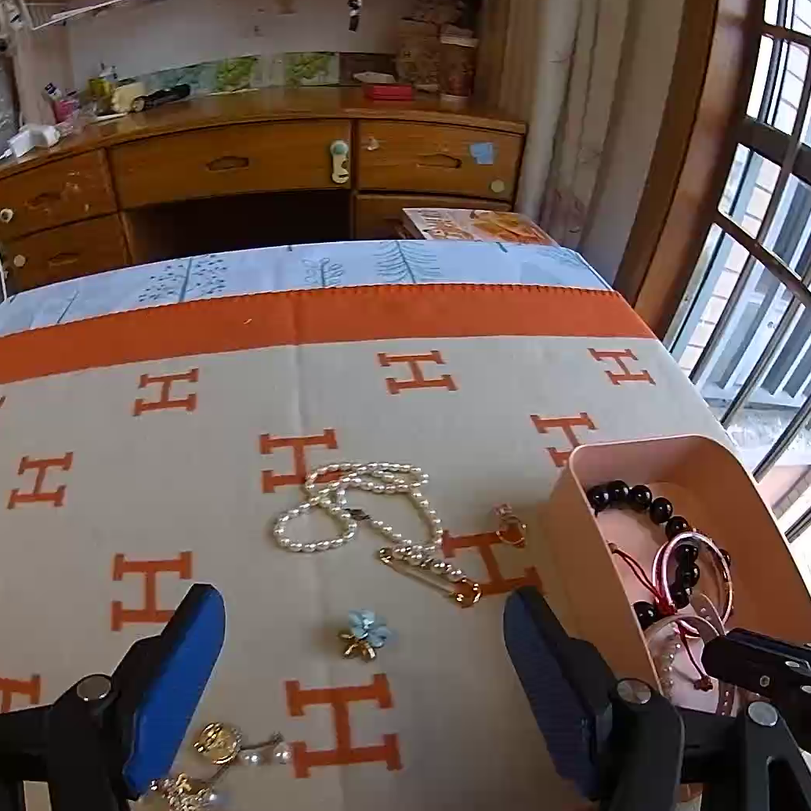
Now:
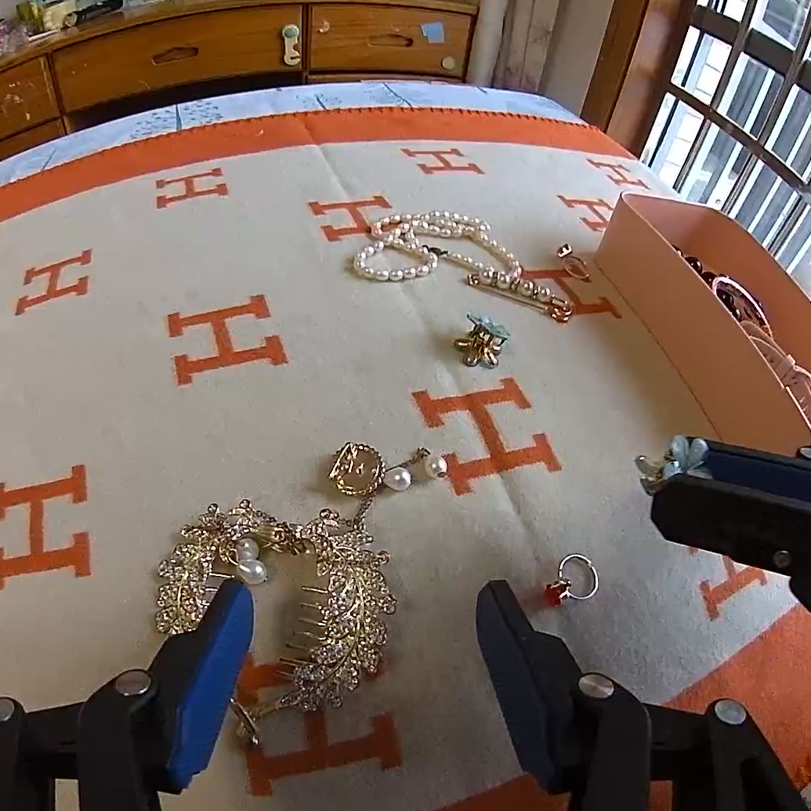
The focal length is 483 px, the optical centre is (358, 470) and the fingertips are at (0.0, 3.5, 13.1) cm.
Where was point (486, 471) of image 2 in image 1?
[328, 761]
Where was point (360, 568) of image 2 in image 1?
out of view
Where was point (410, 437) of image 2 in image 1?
[271, 722]
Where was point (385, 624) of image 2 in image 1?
out of view
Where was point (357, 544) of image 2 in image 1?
[200, 803]
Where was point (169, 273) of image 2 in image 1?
[126, 502]
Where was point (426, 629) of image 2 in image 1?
out of view
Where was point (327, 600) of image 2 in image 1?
out of view
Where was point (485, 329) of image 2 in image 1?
[364, 628]
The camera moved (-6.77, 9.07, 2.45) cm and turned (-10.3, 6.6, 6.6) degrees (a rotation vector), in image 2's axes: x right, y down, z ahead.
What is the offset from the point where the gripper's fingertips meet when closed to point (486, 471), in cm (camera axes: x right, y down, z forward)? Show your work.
In image 1: (328, 761)
Lens distortion: too large to triangulate
Depth by eye: about 16.9 cm
Right of the camera = (x - centre x) * depth / focal length = (486 - 358) * 16.9 / 483 = 4.5 cm
Down from the camera = (y - centre y) * depth / focal length = (471 - 470) * 16.9 / 483 = 0.0 cm
From the fingertips = (right, down, depth) - fingertips = (4.5, 0.0, 16.9) - (0.0, 3.5, 13.1) = (4.5, -3.5, 3.8) cm
If I closed now, would that point be between the fingertips? no
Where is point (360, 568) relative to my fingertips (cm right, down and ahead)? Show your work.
In image 1: out of view, so can't triangulate
Depth by eye: about 14.0 cm
Right of the camera = (x - centre x) * depth / focal length = (360 - 358) * 14.0 / 483 = 0.1 cm
Down from the camera = (y - centre y) * depth / focal length = (568 - 470) * 14.0 / 483 = 2.8 cm
From the fingertips = (right, down, depth) - fingertips = (0.1, 2.8, 14.0) - (0.0, 3.5, 13.1) = (0.1, -0.7, 0.9) cm
If I closed now, would that point be between the fingertips? maybe
